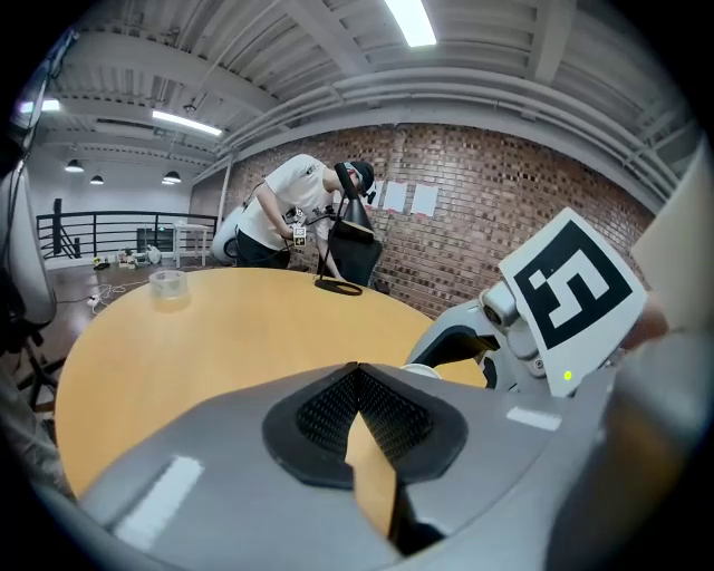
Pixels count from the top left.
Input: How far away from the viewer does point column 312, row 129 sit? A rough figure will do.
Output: 80 inches.
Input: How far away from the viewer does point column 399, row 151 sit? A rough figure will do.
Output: 60 inches.
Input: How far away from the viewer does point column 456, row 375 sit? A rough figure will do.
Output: 13 inches.
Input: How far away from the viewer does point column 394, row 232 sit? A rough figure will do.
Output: 65 inches.
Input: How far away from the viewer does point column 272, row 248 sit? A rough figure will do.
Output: 39 inches.
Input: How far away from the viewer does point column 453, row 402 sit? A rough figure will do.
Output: 2 inches.
